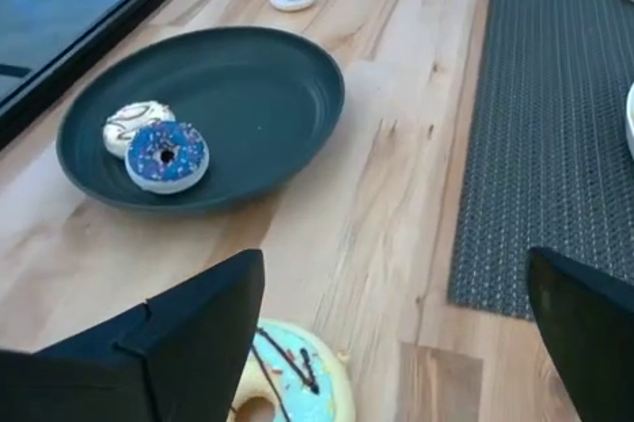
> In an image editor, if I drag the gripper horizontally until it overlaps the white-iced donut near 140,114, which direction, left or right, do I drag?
Left.
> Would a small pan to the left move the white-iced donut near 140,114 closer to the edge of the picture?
No.
